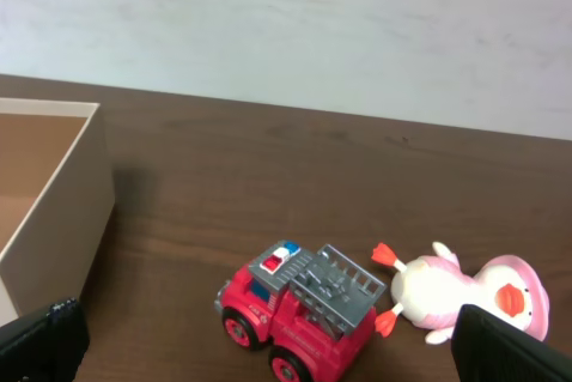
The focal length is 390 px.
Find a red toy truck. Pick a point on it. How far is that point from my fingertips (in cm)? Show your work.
Where the fingertips would meet: pixel (263, 332), depth: about 9.5 cm
Red toy truck: pixel (296, 301), depth: about 22.4 cm
Ahead = object depth - fingertip depth = 22.4 - 9.5 = 12.9 cm
Right of the fingertips: about 1.8 cm
Down from the fingertips: about 2.9 cm
Distance = sqrt(ahead^2 + right^2 + down^2) = sqrt(12.9^2 + 1.8^2 + 2.9^2) = 13.3 cm
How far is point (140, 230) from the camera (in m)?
0.35
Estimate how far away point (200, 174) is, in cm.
43.1
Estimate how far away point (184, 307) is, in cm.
28.9
